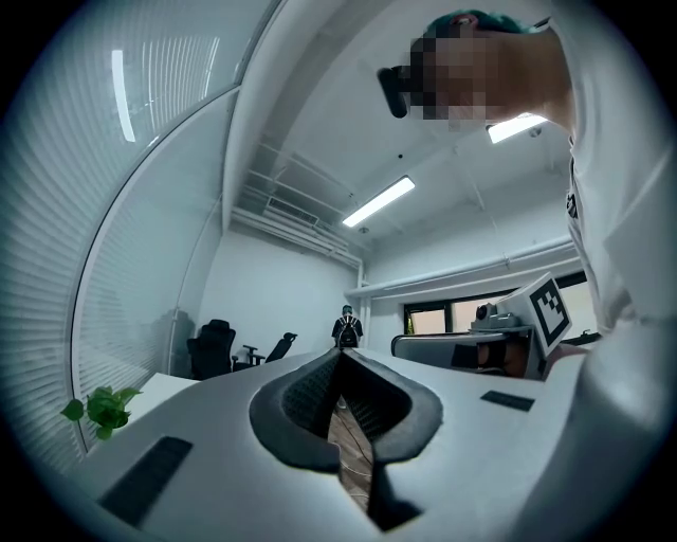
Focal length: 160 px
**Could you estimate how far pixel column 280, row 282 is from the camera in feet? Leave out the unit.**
10

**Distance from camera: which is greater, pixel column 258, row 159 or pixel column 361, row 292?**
pixel column 361, row 292

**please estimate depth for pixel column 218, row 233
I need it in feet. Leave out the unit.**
6

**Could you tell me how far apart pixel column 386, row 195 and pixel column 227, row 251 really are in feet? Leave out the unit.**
9

